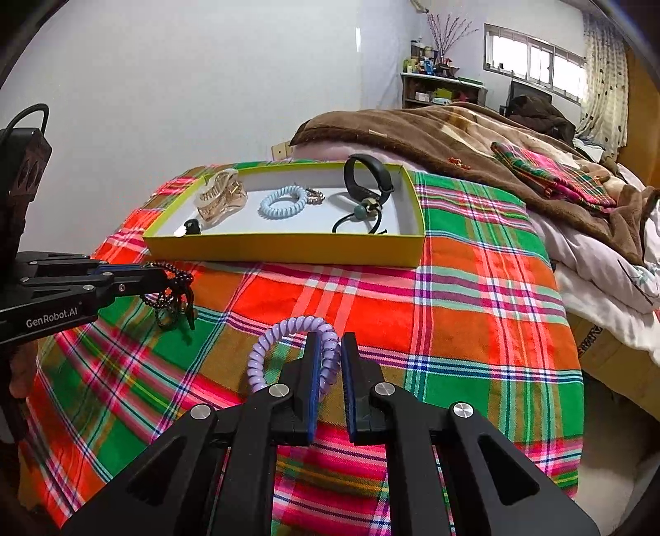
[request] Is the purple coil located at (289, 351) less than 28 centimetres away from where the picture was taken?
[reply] yes
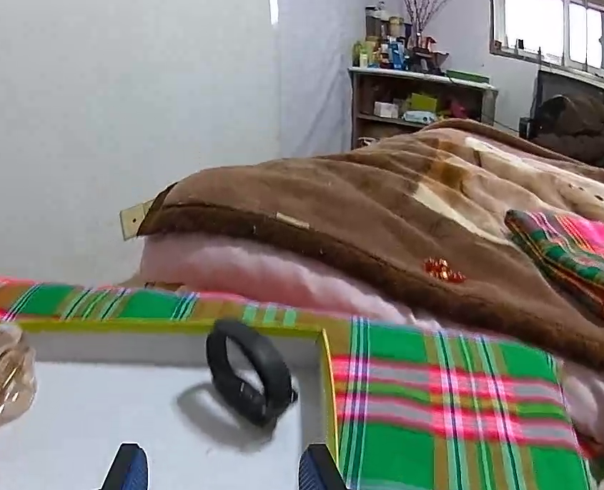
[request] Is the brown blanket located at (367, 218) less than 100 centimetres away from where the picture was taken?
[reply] yes
